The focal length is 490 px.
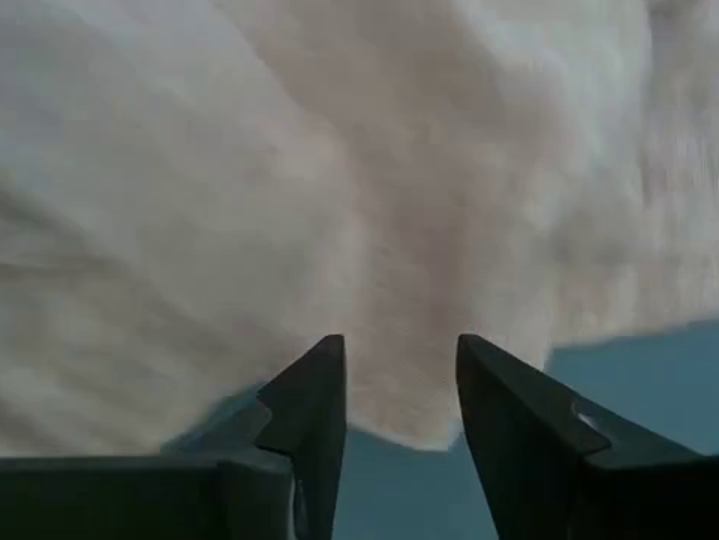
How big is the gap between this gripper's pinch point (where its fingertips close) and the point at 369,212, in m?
0.081

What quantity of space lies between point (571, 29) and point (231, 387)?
18.7cm

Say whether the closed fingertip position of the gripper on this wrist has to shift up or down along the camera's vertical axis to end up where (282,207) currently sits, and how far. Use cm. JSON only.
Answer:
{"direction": "up", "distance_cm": 4.2}

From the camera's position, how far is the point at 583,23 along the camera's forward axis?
0.189m

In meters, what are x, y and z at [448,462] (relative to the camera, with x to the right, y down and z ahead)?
(0.033, 0.072, 0.181)

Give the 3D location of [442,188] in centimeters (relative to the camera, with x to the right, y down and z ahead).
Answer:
(3.0, -3.0, 17.9)

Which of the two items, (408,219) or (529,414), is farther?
(408,219)

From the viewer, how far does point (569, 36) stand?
0.613 ft

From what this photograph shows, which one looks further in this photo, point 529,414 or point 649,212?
point 649,212

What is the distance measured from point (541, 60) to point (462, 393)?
0.136 m

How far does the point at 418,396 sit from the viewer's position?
0.176 meters

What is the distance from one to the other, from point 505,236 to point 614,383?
0.076 m

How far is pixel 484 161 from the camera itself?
0.589ft

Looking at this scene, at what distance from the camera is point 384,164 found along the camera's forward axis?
17.9 cm

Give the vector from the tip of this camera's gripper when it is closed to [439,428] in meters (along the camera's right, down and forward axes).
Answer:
(0.020, 0.037, 0.067)

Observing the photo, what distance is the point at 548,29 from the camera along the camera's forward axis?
18.5 cm

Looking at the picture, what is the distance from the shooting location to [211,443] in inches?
2.43

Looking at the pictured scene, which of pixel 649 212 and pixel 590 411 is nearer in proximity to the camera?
pixel 590 411

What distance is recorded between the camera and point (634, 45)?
19.6 cm

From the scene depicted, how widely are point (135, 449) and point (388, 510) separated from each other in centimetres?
9.2

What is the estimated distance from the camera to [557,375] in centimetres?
19.0

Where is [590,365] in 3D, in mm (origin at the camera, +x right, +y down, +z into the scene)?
(92, 38, 192)

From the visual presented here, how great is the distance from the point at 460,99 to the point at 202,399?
142mm

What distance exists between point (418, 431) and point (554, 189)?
0.338ft

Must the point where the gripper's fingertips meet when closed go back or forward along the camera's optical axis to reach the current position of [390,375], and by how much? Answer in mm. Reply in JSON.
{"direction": "forward", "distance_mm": 67}
